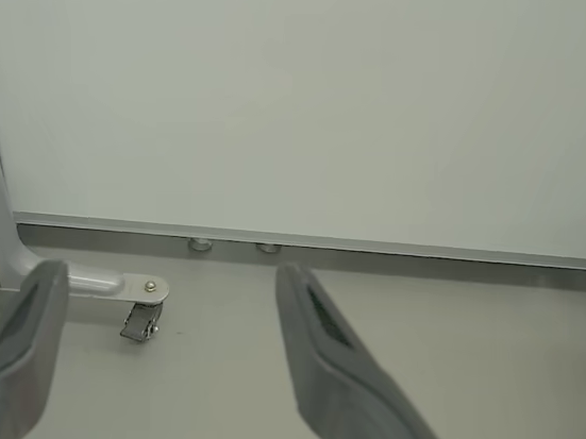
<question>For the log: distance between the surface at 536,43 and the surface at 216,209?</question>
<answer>About 393 millimetres.</answer>
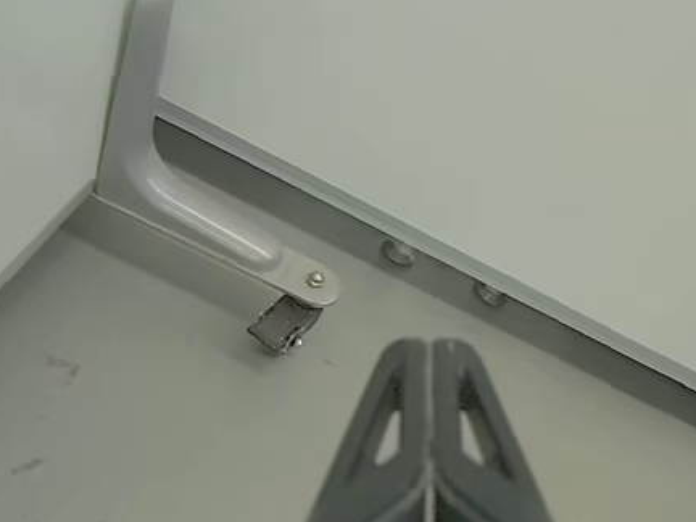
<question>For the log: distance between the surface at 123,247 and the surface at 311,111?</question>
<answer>About 196 millimetres.</answer>
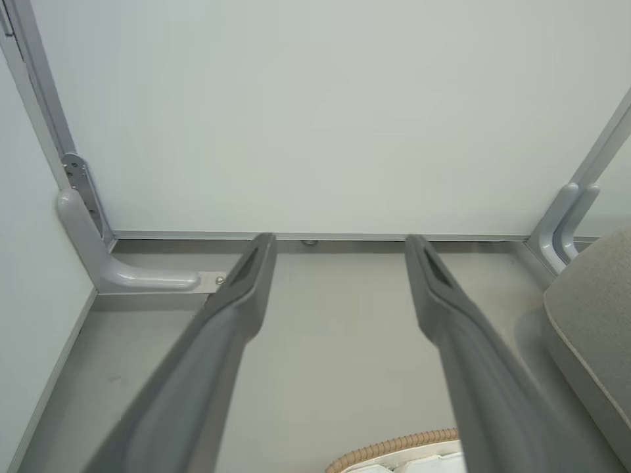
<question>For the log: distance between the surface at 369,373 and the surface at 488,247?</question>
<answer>About 506 millimetres.</answer>
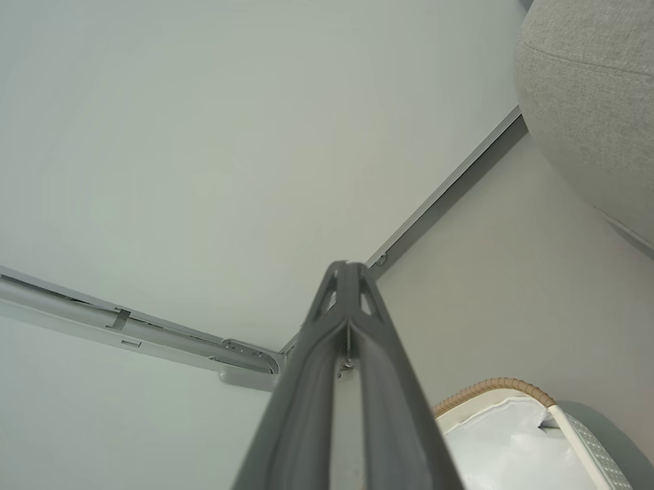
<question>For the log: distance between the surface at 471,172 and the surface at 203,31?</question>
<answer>About 573 millimetres.</answer>
